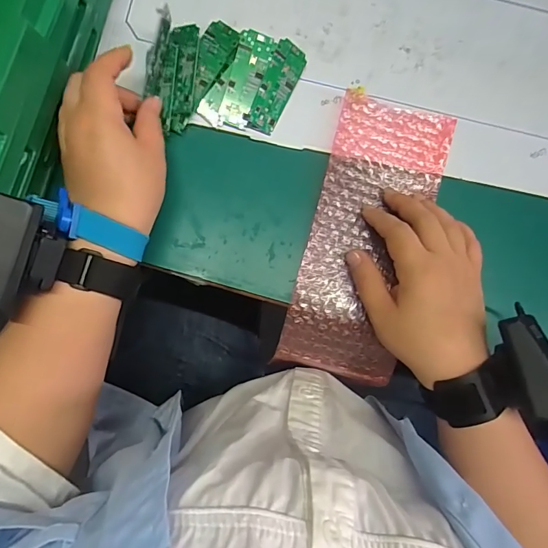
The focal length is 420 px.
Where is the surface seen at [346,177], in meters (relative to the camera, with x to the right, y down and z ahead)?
(0.061, -0.079, 0.345)

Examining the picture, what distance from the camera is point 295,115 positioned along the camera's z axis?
0.35m

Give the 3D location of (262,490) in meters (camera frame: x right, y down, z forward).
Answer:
(-0.006, 0.102, 0.194)

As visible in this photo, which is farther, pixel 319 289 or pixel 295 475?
pixel 319 289

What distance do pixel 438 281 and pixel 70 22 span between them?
1.028 ft

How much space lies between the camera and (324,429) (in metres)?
0.29

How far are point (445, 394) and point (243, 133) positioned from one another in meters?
0.26

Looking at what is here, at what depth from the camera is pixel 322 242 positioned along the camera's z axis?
337 millimetres

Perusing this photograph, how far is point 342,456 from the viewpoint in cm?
26.9

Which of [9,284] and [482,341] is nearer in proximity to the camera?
[9,284]

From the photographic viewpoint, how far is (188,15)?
355 mm

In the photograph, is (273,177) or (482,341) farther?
(273,177)

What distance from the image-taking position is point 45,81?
287 millimetres

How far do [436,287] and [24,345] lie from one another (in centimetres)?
27.7

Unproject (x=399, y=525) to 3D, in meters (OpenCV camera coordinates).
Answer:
(0.061, 0.123, 0.197)

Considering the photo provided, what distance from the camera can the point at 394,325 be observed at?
0.983 ft

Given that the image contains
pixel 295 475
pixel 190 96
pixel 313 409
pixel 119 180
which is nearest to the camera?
pixel 295 475

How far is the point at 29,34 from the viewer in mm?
263

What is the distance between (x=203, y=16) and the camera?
1.169 feet

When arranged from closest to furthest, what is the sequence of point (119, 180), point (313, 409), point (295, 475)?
point (295, 475) < point (119, 180) < point (313, 409)

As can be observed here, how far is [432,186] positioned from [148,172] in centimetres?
22.7

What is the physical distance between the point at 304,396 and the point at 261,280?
9.8cm

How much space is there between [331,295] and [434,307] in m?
0.08
